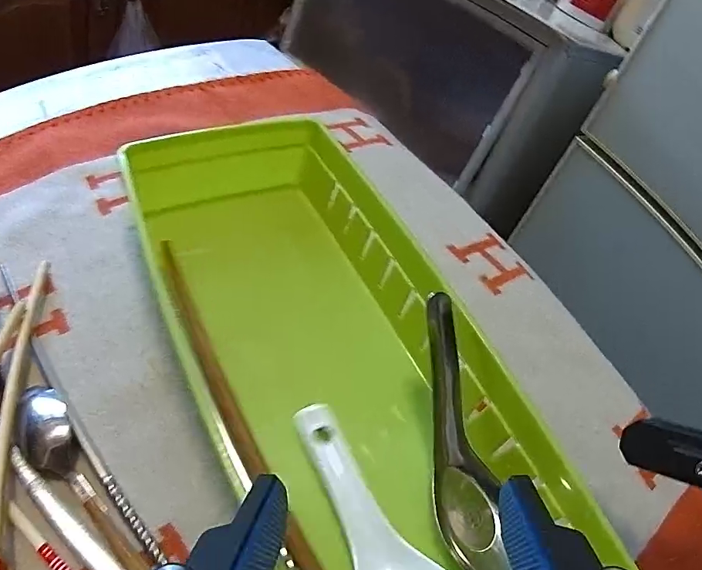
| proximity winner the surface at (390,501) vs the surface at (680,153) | surface at (390,501) |
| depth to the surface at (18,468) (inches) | 6 |
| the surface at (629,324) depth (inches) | 21 |
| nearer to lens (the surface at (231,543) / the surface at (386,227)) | surface at (231,543) |
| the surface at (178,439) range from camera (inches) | 7 |
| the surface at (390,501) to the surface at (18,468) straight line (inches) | 6 |
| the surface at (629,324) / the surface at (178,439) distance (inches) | 22 |
